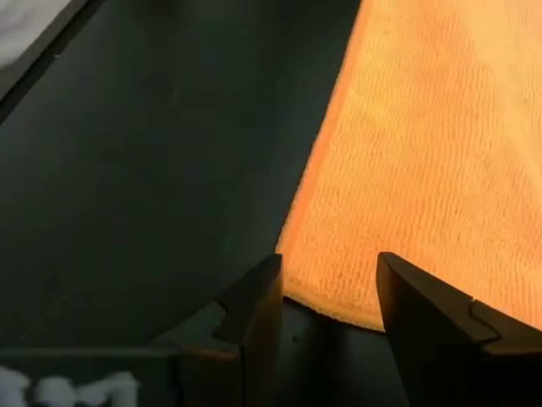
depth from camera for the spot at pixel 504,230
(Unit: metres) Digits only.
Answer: 0.142
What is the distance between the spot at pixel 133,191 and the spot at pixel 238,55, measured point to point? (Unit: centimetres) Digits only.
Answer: 7.6
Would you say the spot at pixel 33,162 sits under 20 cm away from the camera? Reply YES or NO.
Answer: YES
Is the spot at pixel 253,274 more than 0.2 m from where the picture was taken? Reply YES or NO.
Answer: NO
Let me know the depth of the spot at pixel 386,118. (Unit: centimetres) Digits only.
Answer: 15.6
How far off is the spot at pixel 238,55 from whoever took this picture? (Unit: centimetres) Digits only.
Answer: 16.3
